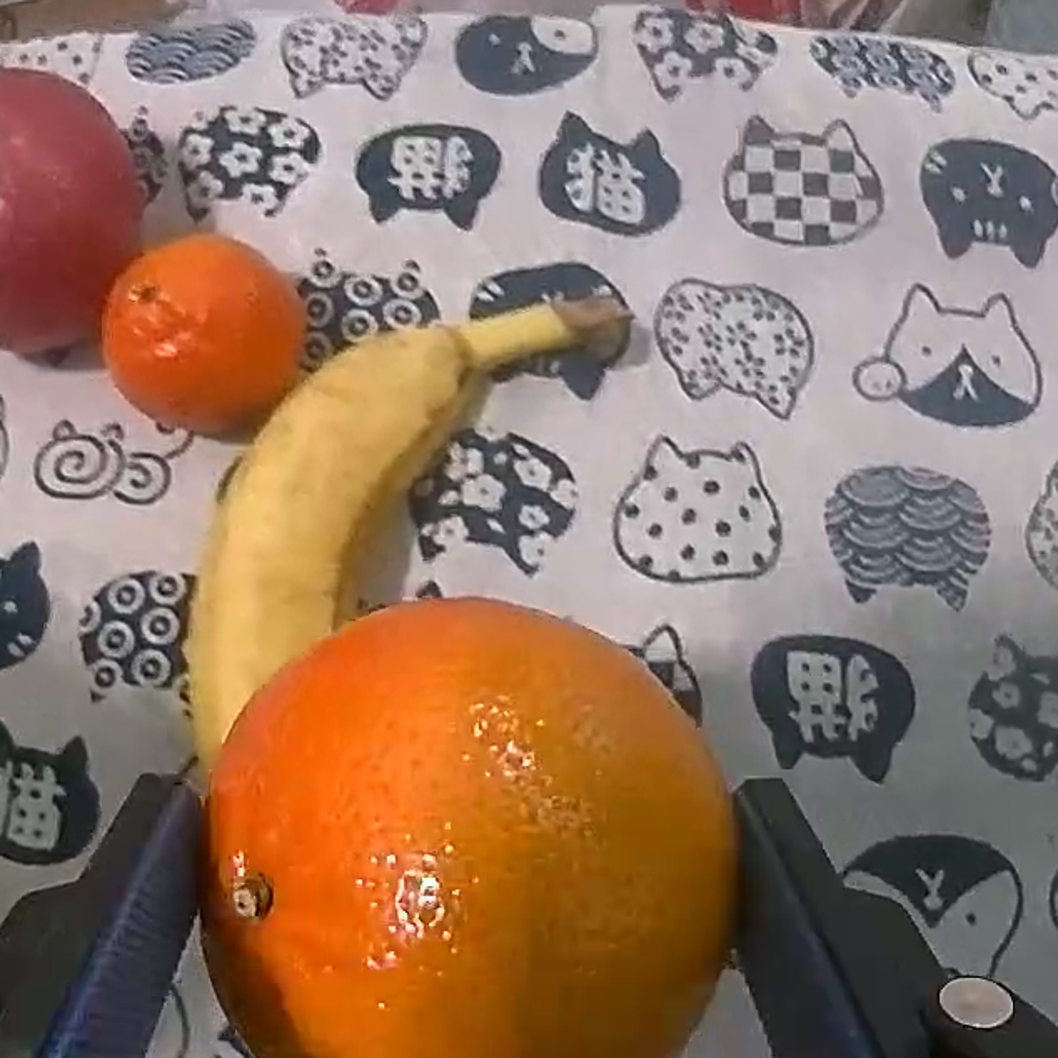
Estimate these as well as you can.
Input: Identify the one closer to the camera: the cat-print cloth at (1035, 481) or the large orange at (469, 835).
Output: large orange
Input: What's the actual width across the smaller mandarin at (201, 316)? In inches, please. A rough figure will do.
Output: 2
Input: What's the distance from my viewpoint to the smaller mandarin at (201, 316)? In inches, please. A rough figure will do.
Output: 9
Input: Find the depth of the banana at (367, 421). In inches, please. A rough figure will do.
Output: 9
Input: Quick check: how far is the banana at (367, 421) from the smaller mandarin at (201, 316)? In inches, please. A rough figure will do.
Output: 2
